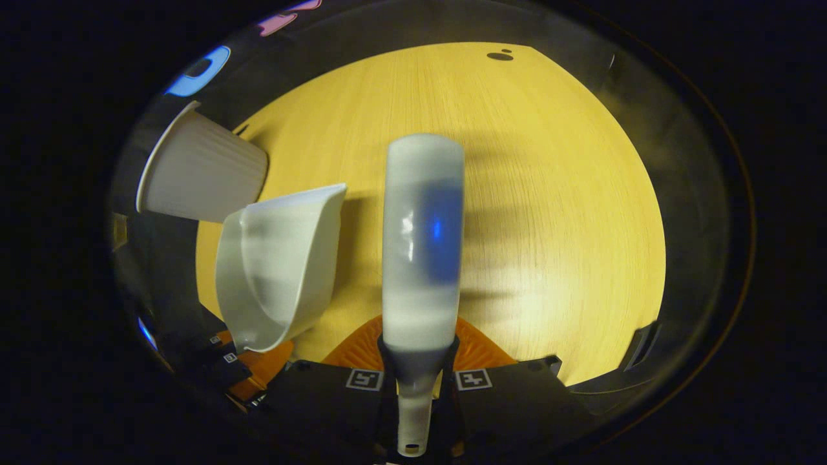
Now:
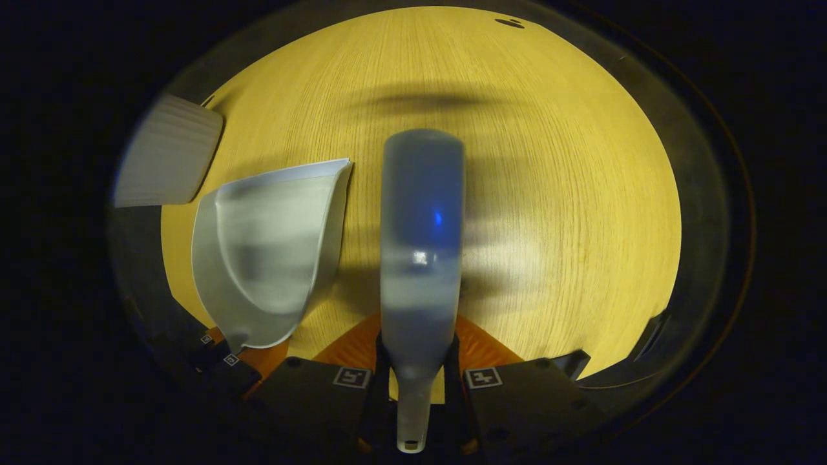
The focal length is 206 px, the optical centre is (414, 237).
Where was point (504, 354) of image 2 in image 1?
on the gripper
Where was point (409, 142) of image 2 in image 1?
moved
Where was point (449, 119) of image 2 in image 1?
hidden
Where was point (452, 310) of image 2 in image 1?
on the gripper
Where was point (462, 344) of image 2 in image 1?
on the gripper
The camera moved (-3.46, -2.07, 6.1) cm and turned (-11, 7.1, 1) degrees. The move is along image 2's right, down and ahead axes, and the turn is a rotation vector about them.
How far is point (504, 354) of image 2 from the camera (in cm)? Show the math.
Same point in image 1: it moves with the camera, so can't triangulate
Estimated depth ≈ 8.0 cm
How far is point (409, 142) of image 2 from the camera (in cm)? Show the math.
Same point in image 1: it moved, so can't triangulate
Estimated depth ≈ 7.4 cm
